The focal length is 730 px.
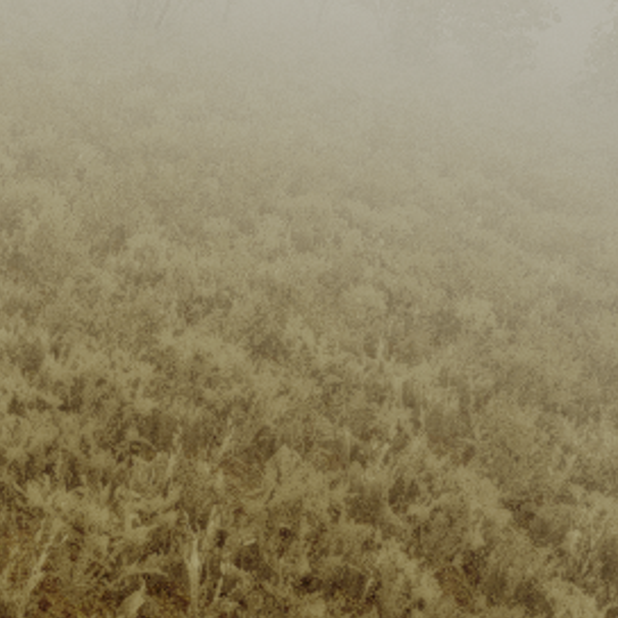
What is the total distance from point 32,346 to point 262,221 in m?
3.92

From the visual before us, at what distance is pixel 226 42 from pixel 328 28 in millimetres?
9782

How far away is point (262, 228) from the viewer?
7.92 metres

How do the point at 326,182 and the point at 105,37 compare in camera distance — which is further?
the point at 105,37

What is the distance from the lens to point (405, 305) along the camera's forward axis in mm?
7922

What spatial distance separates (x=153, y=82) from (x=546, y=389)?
9.04 meters

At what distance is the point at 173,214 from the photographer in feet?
25.8

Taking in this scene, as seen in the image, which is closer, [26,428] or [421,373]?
[26,428]

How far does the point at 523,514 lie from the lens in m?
5.79

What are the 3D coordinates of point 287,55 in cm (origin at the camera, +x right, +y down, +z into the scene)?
(-58, -713, 1999)

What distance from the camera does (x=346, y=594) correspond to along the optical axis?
4570 mm

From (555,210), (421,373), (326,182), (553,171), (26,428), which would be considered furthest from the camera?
(553,171)

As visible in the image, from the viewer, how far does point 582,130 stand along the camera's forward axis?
67.5 ft

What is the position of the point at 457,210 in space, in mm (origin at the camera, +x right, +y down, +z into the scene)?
(2016, -1467, 10915)

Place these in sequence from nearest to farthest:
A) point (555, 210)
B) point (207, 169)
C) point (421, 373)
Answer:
point (421, 373), point (207, 169), point (555, 210)

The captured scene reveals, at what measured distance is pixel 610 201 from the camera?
44.2 feet

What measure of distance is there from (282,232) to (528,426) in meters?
3.84

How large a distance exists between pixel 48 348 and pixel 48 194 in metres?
2.24

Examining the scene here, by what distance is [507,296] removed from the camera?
310 inches

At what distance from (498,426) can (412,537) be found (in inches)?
48.9

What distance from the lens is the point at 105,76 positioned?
477 inches

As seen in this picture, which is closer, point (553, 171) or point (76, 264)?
point (76, 264)

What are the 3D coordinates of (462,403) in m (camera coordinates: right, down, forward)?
(1.21, 0.73, 6.82)
